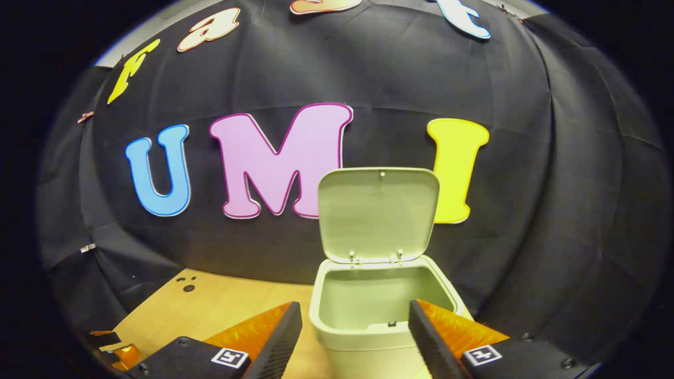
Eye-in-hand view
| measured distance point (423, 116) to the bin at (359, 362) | 525 millimetres |
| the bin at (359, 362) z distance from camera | 195 millimetres |
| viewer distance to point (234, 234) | 583 millimetres |
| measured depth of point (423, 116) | 426 millimetres |
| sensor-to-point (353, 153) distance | 471 millimetres |
